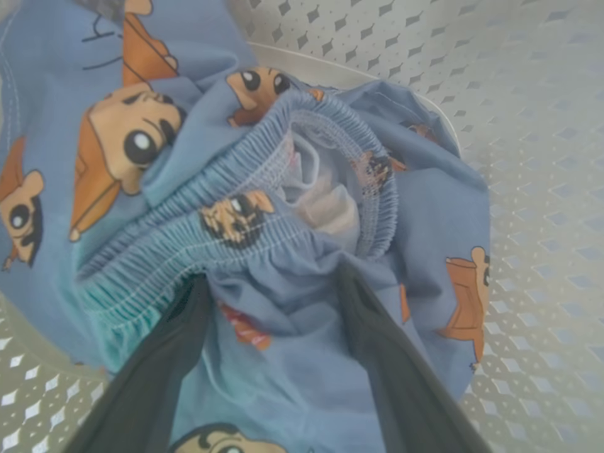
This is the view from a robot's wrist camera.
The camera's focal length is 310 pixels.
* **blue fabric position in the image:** (430, 214)
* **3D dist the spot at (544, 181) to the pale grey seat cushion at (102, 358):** not in frame
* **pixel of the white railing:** not visible
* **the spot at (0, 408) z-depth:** 12 cm
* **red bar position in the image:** no red bar visible
